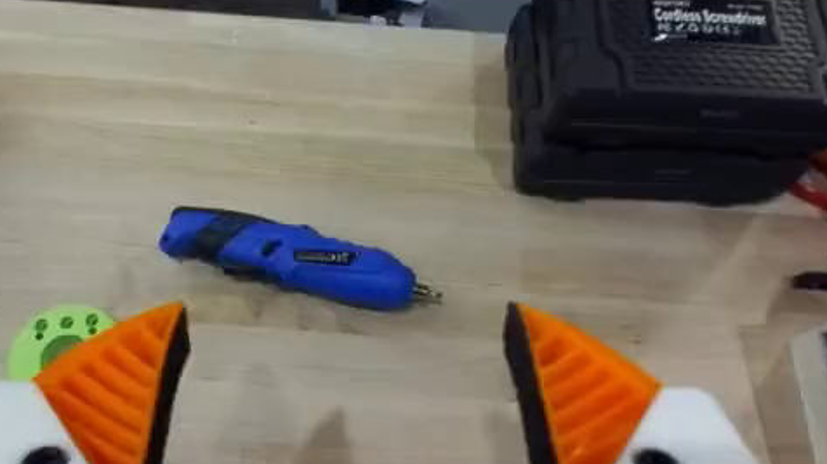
Verify: width of the screwdriver > 100 millimetres? Answer yes or no.

No

What's the physical length of the screwdriver?

225 millimetres

What is the depth value of the black case at (761, 92)?

449 millimetres

